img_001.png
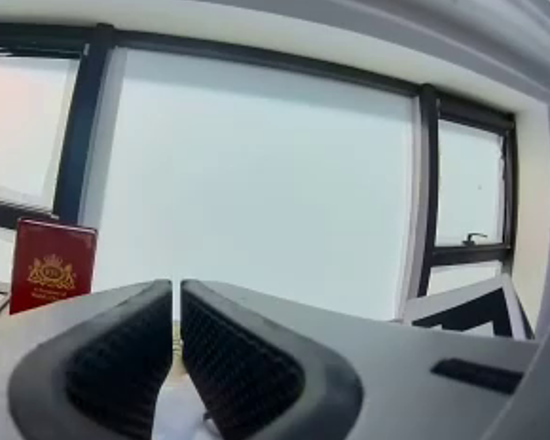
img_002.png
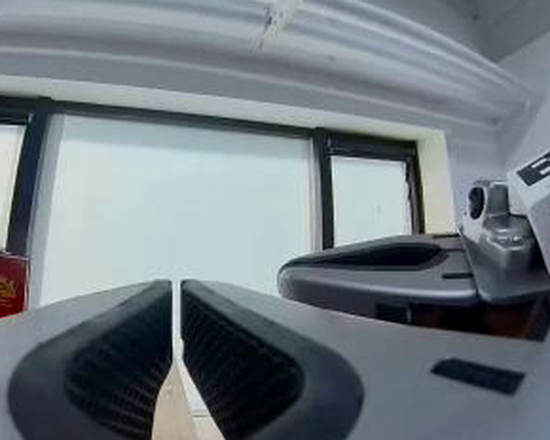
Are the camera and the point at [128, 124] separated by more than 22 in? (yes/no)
yes
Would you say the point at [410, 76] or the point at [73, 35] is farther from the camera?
the point at [410, 76]
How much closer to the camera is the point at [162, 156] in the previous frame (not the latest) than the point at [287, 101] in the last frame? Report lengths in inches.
12.9 in
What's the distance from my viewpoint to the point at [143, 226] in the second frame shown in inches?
54.9 in
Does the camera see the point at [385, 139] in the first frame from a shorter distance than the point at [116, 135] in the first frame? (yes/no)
no
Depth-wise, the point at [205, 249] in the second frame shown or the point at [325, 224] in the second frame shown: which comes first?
the point at [205, 249] in the second frame shown
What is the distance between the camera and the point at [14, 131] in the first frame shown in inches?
33.4 in
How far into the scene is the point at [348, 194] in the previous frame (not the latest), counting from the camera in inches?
55.0 in
